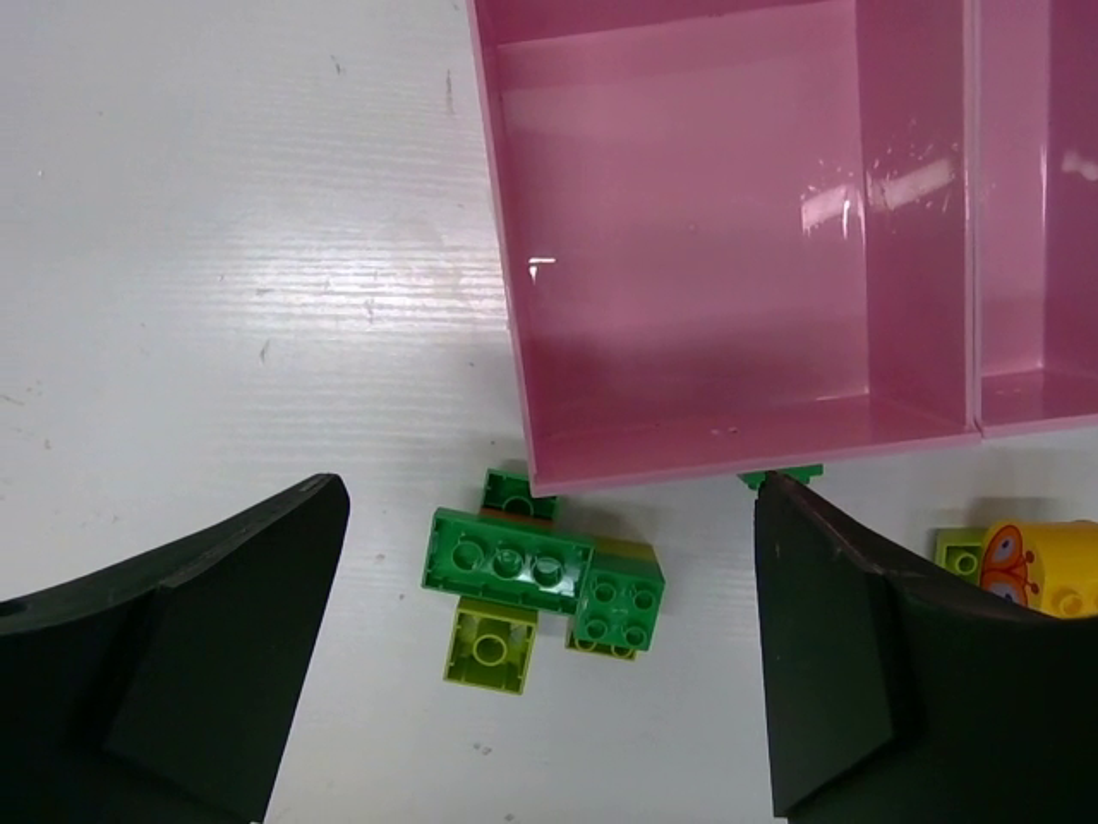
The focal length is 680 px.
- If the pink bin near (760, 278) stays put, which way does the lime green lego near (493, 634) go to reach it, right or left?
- right
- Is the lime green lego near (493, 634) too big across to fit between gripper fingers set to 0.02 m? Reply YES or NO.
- YES
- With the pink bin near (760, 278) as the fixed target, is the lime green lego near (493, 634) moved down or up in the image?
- up
